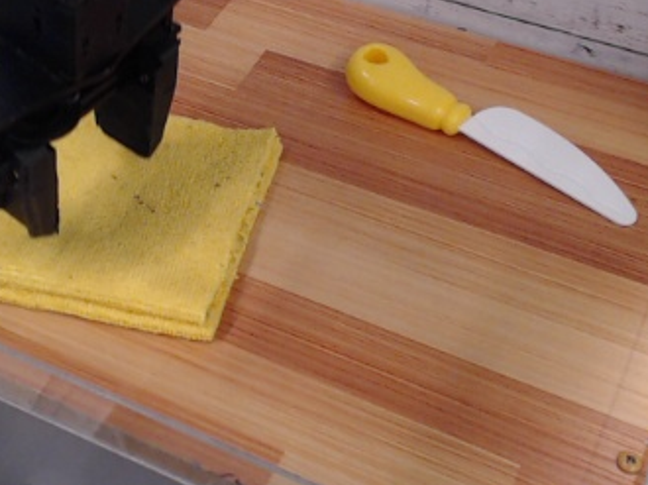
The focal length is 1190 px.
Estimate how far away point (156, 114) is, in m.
0.45
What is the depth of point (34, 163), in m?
0.39
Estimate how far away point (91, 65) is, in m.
0.40
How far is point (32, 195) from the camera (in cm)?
40.1
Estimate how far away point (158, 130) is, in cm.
45.7
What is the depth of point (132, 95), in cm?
44.7
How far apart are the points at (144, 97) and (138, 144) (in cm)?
2.7
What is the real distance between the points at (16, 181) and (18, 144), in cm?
1.4
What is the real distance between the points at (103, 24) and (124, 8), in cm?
1.1
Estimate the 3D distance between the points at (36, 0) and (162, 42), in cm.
6.5
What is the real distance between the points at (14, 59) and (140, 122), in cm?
7.0
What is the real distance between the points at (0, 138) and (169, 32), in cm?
8.5
